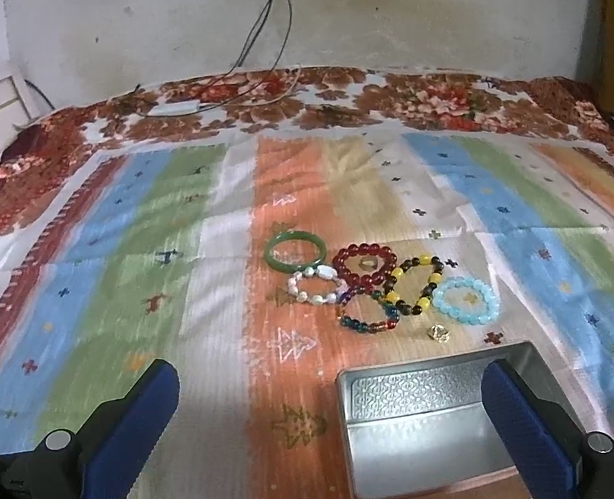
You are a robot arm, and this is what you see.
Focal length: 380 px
Input: Based on this photo, what's the distance between the open metal tin at pixel (421, 430) and the striped bedspread at pixel (129, 248), in centimeters? No need to be exact.
Output: about 40 cm
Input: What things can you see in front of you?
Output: I can see several bracelets, a small gold-coloured item, a silver metal tray, a striped sheet, a floral cloth and some cables.
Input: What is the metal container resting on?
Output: The metal container is resting on the striped sheet.
Input: So how far away from us is the open metal tin at pixel (421, 430) in this picture, in centimeters? No need to be exact.
Output: about 25 cm
Input: Depth-wise, how much farther is the striped bedspread at pixel (129, 248) than the spot at (322, 433), in centimeters? No need to be exact.
Output: about 20 cm
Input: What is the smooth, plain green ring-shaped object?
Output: A green bangle
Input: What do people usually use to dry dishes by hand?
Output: A tea towel
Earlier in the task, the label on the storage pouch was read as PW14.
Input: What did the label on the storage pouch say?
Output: The label on the storage pouch said PW14.
